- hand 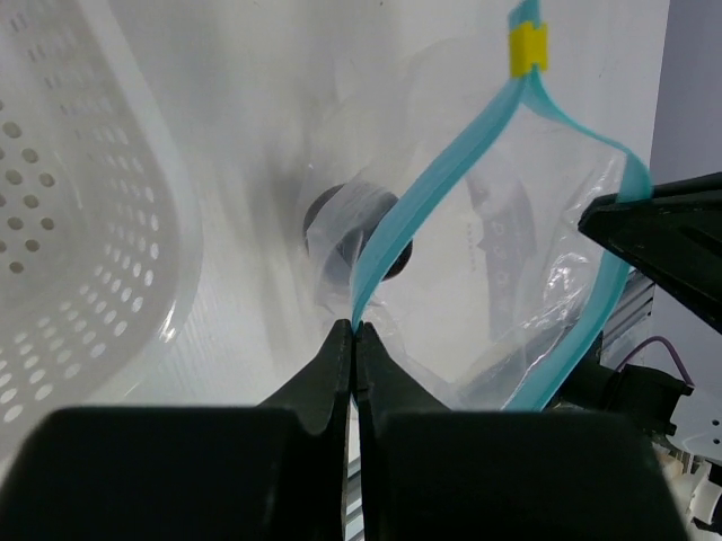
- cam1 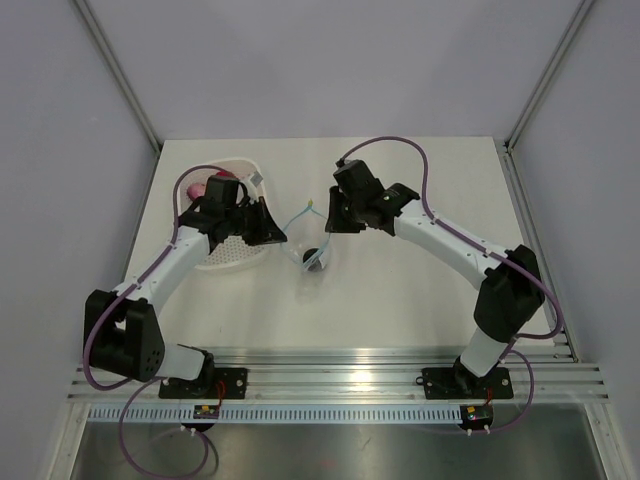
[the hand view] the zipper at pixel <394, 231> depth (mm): 141
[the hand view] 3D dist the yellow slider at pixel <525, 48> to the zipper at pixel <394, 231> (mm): 72
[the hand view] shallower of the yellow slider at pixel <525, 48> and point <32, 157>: yellow slider at pixel <525, 48>
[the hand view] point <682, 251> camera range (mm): 174
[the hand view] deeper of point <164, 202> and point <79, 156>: point <79, 156>
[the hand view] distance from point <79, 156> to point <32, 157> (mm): 19
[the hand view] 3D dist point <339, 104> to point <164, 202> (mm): 169
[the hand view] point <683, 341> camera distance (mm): 765
